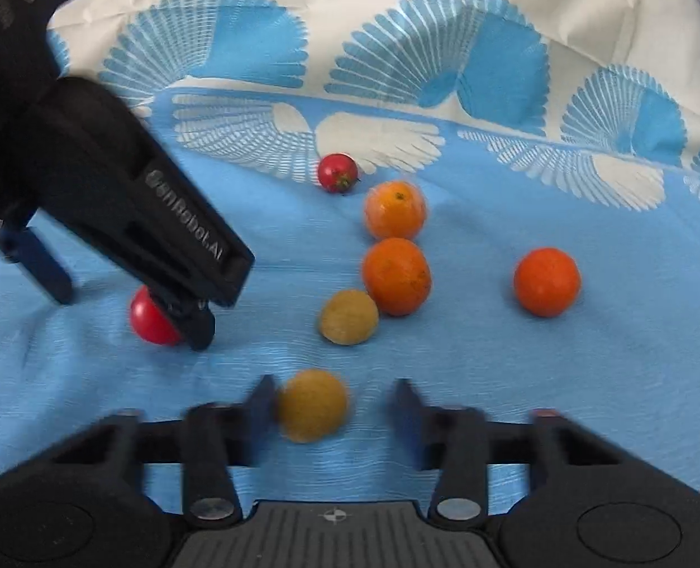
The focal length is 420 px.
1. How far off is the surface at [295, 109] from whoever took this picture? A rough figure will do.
0.38 m
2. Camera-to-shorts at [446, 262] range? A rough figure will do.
I'd need a view that shows the shorts, and this one doesn't.
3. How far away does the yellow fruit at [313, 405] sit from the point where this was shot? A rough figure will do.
0.14 m
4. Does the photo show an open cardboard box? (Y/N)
N
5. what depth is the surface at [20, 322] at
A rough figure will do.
0.17 m
